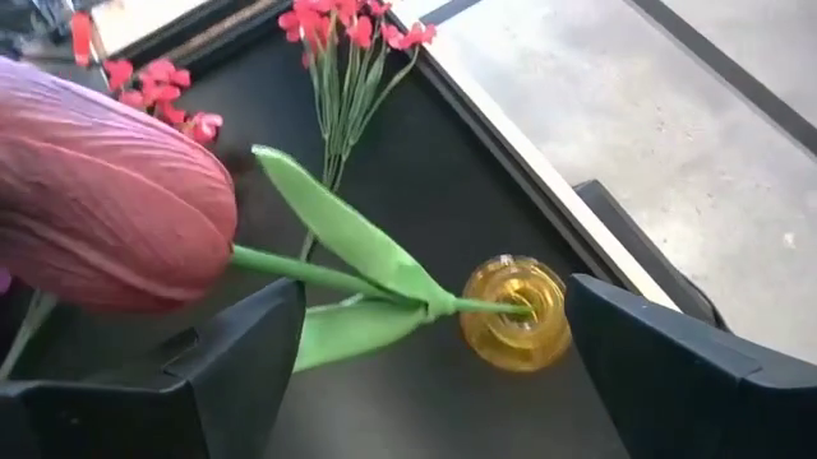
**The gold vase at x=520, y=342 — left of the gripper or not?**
no

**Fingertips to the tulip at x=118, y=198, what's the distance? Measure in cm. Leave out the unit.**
7.5

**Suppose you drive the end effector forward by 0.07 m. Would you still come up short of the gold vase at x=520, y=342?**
yes

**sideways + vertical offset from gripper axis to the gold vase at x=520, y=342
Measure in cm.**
right: 6.0, down: 10.1

